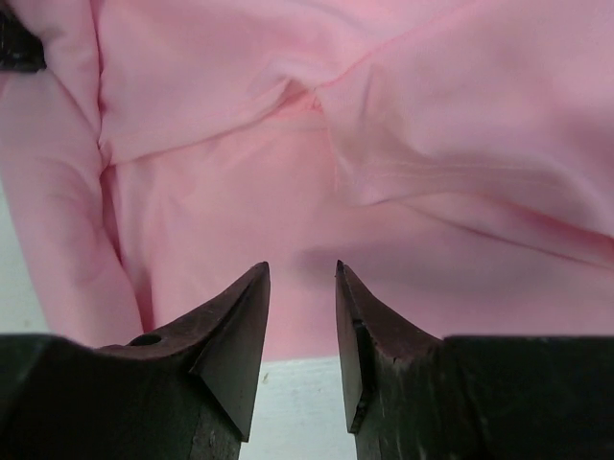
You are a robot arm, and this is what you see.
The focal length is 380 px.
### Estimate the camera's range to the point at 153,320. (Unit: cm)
20.8

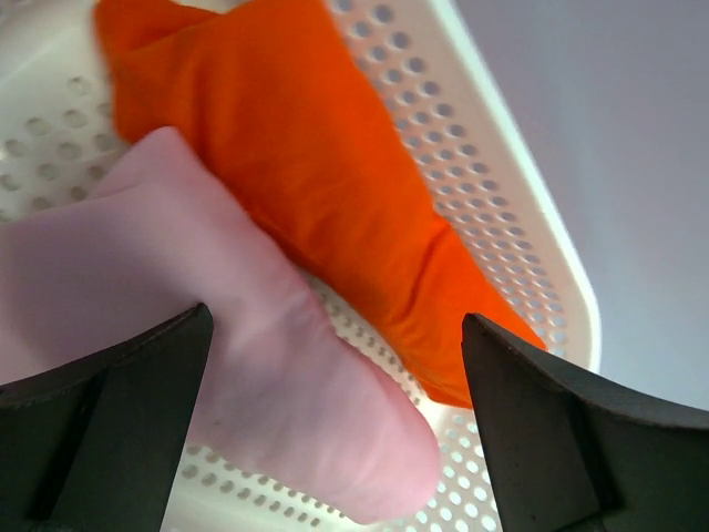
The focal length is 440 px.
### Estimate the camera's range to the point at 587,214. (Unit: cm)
21.0

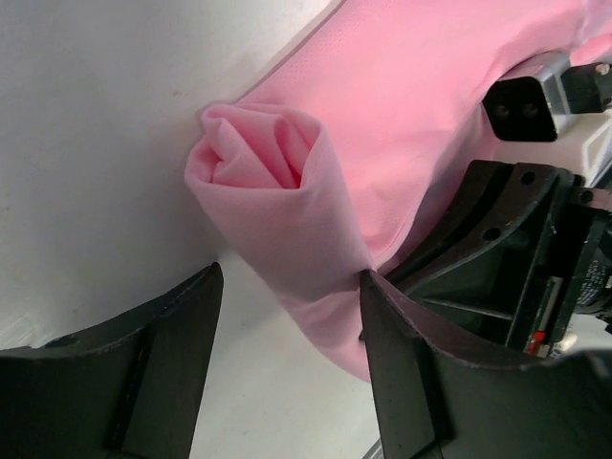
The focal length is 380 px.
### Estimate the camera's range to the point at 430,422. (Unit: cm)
6.6

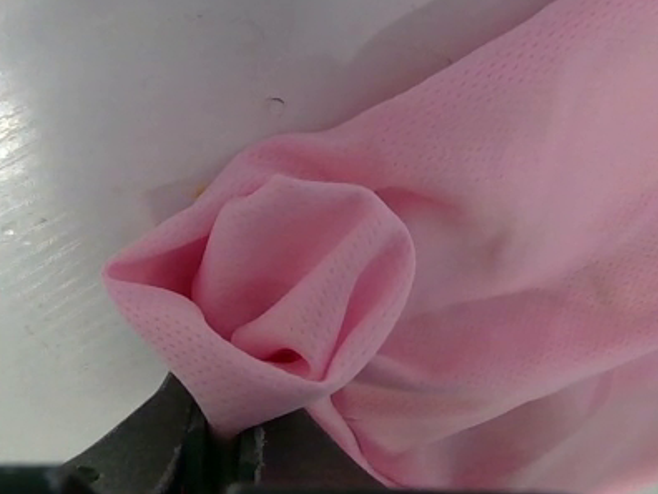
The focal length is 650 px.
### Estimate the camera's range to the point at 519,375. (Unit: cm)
15.8

